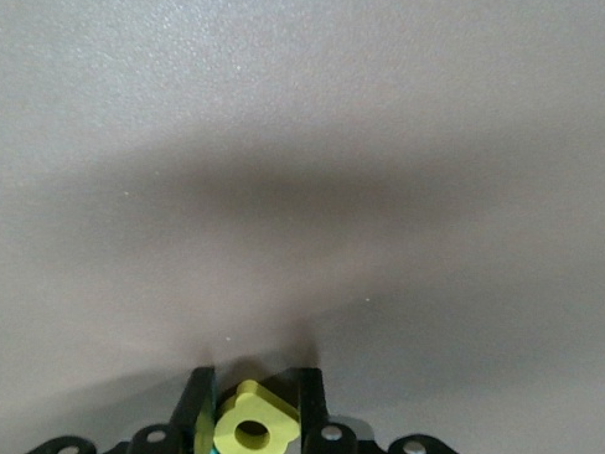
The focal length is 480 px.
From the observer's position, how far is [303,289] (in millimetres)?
151

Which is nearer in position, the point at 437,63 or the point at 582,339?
the point at 437,63

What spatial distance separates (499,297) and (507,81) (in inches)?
2.65

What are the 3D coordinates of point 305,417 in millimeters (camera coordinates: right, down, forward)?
(1, 51, 130)

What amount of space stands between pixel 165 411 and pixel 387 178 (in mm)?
104

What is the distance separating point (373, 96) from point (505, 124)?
0.134 ft

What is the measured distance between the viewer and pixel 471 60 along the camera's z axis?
0.138 m

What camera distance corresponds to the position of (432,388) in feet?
0.537

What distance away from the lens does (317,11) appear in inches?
5.18

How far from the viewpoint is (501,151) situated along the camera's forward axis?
0.478 ft

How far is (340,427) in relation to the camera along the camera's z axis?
0.396ft

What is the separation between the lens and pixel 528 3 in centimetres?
13.6

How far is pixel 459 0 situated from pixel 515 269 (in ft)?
0.274

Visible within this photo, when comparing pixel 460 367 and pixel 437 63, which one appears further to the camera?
pixel 460 367

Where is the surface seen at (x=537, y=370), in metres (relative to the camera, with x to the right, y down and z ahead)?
(0.079, 0.048, 0.165)

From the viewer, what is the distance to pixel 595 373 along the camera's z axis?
0.551 ft

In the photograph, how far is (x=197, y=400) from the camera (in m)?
0.140

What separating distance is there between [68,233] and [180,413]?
0.062 meters

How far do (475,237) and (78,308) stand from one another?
0.125m

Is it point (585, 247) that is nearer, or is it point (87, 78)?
point (87, 78)

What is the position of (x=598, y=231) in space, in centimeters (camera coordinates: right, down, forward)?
(9.4, 0.1, 15.5)
